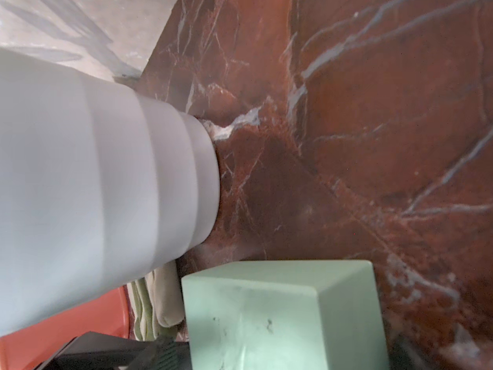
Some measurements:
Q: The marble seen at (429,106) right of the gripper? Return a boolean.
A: True
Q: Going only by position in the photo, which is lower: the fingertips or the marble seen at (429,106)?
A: The fingertips are lower in the photo.
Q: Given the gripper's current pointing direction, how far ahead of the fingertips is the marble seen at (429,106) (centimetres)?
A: About 2.4 centimetres along the axis.
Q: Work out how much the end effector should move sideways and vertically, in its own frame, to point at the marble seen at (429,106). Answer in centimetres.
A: Go 4.6 centimetres right and 7.4 centimetres up.
